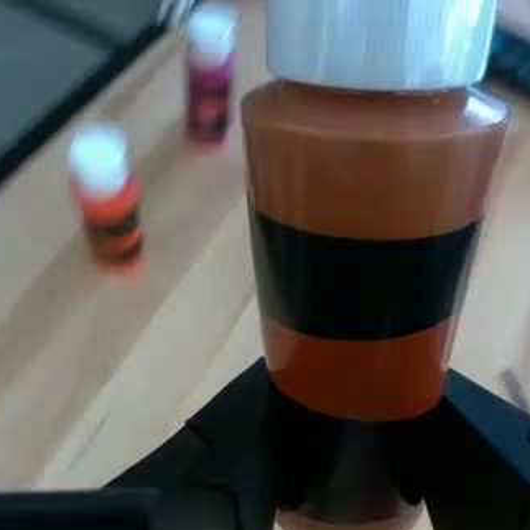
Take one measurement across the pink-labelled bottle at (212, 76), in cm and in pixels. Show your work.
True size ≈ 2.9 cm
Endpoints: (189, 75), (233, 77)
Size in pixels = √((233 - 189)² + (77 - 75)²) = 44 px
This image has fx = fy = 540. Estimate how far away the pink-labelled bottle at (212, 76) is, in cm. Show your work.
Depth = focal length × true size / size in pixels = 540 × 2.9 / 44 = 35.6 cm
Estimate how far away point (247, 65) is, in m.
0.464
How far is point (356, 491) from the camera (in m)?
0.086
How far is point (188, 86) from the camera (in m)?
0.367
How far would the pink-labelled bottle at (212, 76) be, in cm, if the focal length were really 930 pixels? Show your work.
Depth = focal length × true size / size in pixels = 930 × 2.9 / 44 = 61.3 cm
